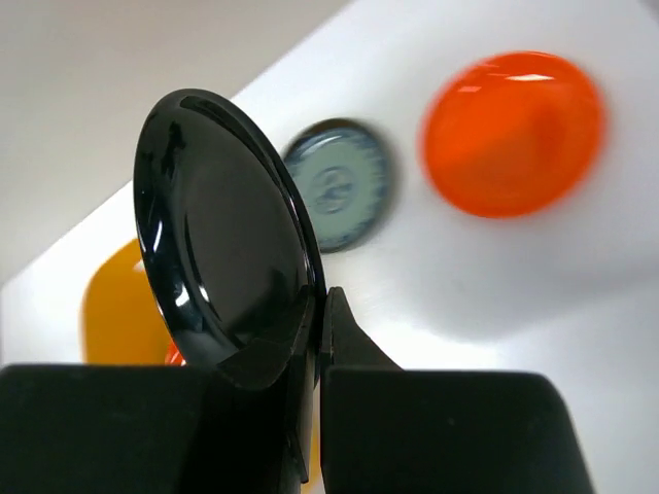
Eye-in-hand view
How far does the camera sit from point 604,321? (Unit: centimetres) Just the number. 30.9
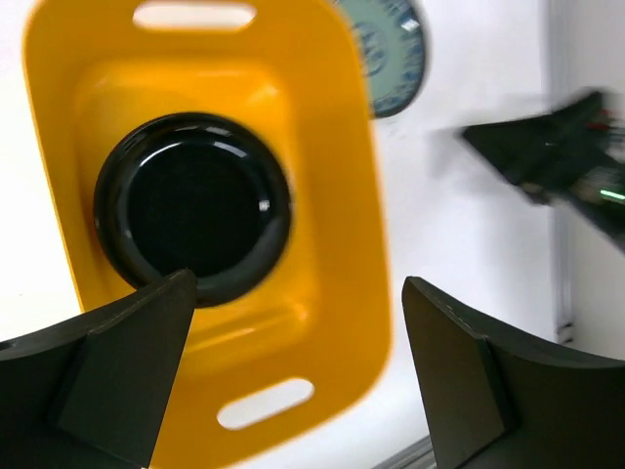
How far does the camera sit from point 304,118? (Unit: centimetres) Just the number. 35.3
